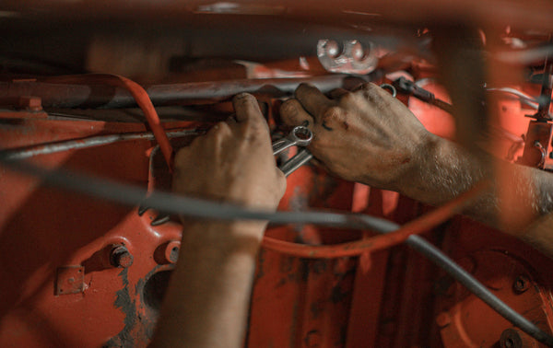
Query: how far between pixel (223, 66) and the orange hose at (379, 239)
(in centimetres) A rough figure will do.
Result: 26 cm.
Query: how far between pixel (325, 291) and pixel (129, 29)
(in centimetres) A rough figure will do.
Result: 36 cm.
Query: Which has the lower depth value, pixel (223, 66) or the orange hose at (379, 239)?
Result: The orange hose at (379, 239).
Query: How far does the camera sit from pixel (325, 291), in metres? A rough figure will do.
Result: 0.60 m.
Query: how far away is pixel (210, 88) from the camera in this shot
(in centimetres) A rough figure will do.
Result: 50 cm.
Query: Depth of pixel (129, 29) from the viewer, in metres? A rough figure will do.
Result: 0.57 m.
